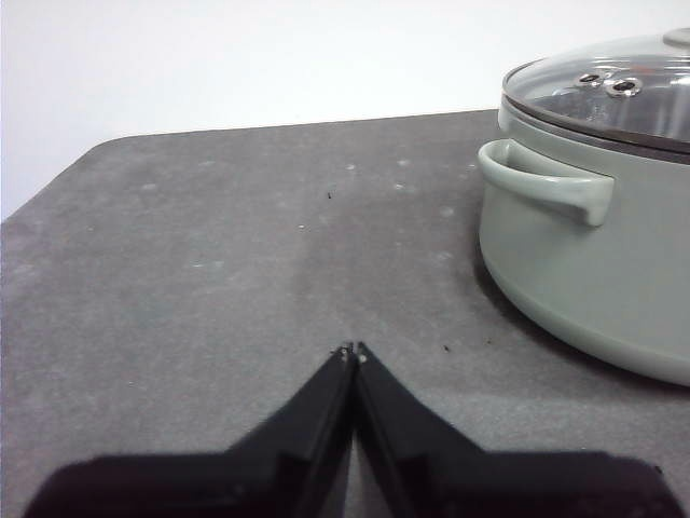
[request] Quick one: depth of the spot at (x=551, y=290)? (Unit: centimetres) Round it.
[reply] Close to 28 cm.
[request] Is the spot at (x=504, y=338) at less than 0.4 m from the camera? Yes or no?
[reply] Yes
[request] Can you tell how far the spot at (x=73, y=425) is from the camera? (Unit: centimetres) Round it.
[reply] It's 27 cm away.
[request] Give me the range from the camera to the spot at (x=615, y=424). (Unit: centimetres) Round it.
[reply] I'd say 25 cm.
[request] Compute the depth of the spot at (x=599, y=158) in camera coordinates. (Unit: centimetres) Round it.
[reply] That's 23 cm.
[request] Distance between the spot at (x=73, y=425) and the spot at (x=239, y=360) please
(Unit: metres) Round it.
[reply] Around 0.10 m, point to point.
